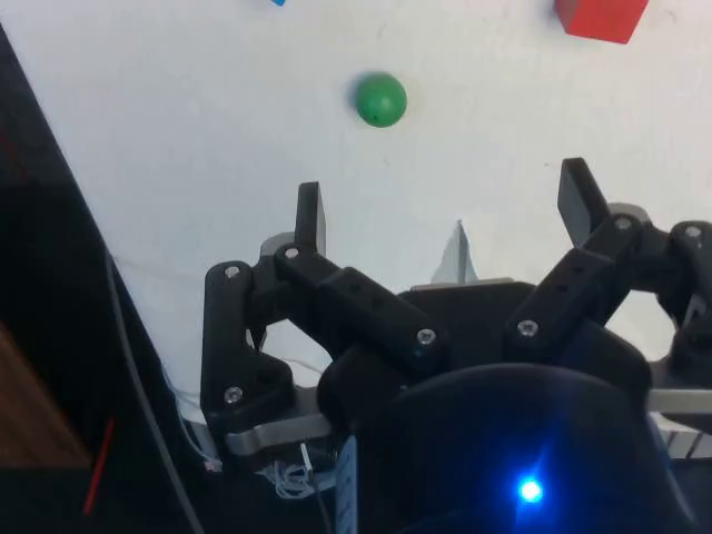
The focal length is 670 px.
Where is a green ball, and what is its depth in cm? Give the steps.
Position in the image: (382, 100)
Opposite edges: (381, 73), (381, 127)
Size in the image = 127 - 73 = 54 px
True size ≈ 4.3 cm
Distance from the camera = focal length × true size / size in the image = 670 × 4.3 / 54 = 53.4 cm
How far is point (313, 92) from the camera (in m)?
0.591
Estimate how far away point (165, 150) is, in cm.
63.8
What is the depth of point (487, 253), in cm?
73.0
